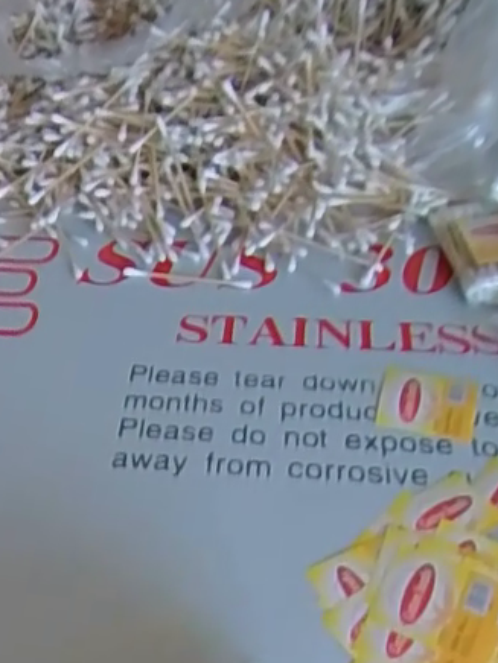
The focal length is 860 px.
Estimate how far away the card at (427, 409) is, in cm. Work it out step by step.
Edge pixels: (379, 394), (476, 412)
Physical size ~ 4.7 cm
Size in the image = sqrt((476 - 379)**2 + (412 - 394)**2) = 99 px
Distance = focal length * physical size / size in the image = 860 * 4.7 / 99 = 40.8 cm
